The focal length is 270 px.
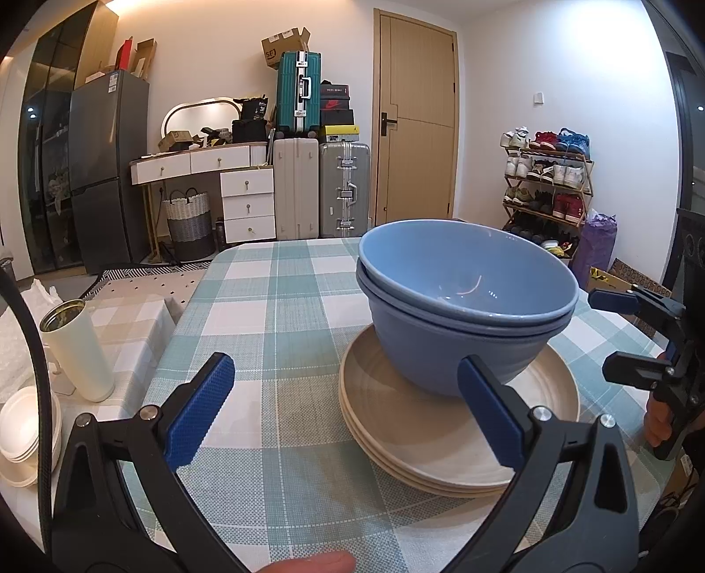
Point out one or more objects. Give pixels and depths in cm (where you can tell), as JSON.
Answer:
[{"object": "cream tumbler", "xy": [79, 353]}, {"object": "table", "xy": [273, 309], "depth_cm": 39.4}]

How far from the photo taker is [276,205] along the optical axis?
7.227ft

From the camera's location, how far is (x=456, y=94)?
9.075 feet

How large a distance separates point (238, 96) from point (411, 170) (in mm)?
2220

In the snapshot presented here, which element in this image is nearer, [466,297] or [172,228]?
[466,297]

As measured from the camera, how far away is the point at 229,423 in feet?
0.657

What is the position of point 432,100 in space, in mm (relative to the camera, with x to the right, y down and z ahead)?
(1089, -2291, 2761)

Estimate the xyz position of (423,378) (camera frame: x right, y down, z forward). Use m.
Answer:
(0.056, 0.072, 0.182)

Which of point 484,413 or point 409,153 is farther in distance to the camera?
point 409,153

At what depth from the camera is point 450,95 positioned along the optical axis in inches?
109.15

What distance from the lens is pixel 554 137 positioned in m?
1.610

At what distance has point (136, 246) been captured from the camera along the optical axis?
200.1 centimetres

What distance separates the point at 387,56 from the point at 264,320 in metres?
3.451

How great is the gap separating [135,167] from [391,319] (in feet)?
8.491

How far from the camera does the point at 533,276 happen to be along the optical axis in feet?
0.701

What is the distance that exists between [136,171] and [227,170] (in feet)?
2.885

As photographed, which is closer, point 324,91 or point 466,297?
point 466,297

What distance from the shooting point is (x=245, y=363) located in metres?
0.278
